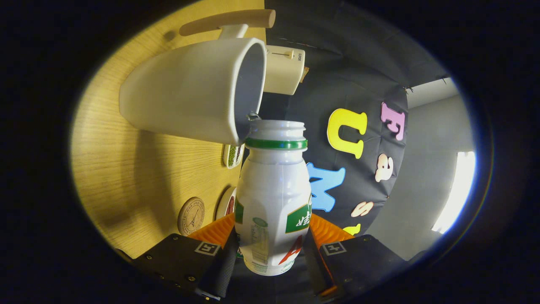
| camera-to-white cup at pixel (x=194, y=90) distance (cm) | 5.2 |
| closest between the spot at (x=254, y=141) and the spot at (x=257, y=73) | spot at (x=254, y=141) |
| estimated depth of the round coaster at pixel (x=190, y=216) (cm) | 19.1 |
| distance camera to the spot at (x=211, y=217) (cm) | 30.2 |
| camera range gap the spot at (x=358, y=178) over the spot at (x=247, y=75) (cm) | 71.8 |
| distance camera to the spot at (x=291, y=89) (cm) | 48.0 |
